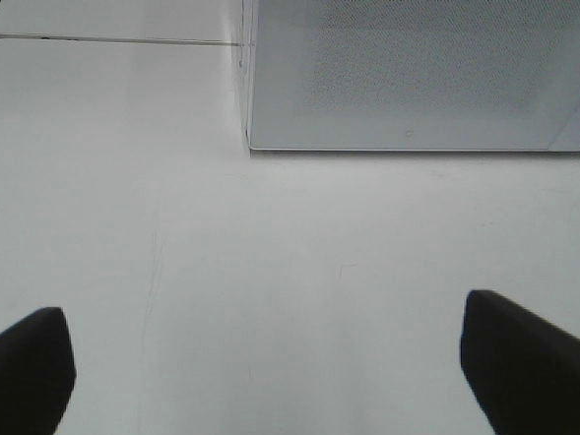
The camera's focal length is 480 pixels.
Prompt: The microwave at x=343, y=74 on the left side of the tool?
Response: No

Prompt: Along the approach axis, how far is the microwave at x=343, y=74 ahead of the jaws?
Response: 39.1 cm

